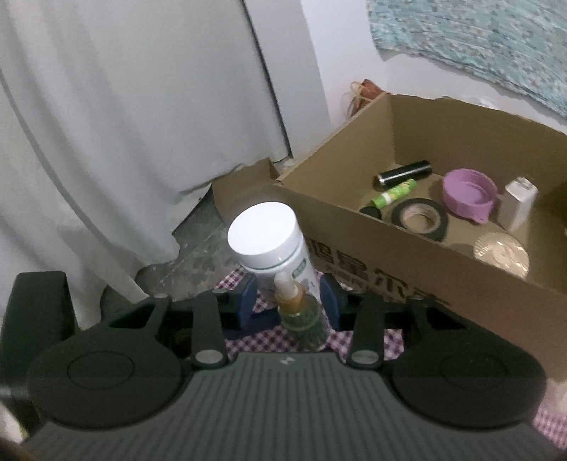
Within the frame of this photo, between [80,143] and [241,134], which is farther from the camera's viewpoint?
[241,134]

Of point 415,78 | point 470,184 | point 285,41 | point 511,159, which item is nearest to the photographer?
point 511,159

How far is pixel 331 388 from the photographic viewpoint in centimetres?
4.8

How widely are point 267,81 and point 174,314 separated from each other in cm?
119.8

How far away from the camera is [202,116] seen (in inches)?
38.90

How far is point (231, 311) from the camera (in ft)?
0.283

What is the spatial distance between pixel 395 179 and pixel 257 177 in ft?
2.988

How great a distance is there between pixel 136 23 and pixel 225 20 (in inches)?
14.55

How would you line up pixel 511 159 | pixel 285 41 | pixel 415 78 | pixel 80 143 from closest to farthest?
pixel 511 159, pixel 80 143, pixel 285 41, pixel 415 78

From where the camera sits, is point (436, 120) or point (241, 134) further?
point (241, 134)

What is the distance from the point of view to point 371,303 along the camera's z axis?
0.278ft

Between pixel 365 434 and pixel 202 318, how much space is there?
0.056 metres

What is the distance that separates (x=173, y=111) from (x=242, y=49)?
1.296 ft

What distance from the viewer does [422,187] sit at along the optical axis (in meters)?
0.321

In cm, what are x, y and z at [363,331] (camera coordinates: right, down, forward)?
(2.1, 3.2, 6.9)

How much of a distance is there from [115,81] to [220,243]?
2.568 feet

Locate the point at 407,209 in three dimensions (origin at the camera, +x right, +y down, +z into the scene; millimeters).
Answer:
(139, -13, 290)

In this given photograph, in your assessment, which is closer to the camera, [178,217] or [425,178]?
[425,178]

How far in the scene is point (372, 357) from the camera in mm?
57

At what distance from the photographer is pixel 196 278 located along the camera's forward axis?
1008mm

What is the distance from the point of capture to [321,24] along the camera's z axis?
0.800 m

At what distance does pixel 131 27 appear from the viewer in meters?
0.627

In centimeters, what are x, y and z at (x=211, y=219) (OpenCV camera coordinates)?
(-36.4, -0.6, 121.2)
